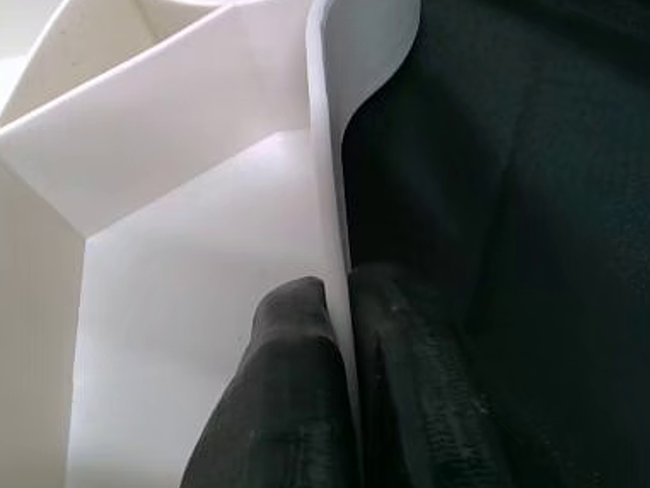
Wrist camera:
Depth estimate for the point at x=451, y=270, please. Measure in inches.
Looks like 4.8 inches.
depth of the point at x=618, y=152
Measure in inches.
That's 4.9 inches.
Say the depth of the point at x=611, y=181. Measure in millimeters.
Looks like 123 millimeters.
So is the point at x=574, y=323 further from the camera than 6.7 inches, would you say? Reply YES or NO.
NO
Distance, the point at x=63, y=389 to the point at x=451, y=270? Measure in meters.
Roughly 0.077 meters in a straight line.
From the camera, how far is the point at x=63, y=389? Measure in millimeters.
Somewhere near 131 millimeters.
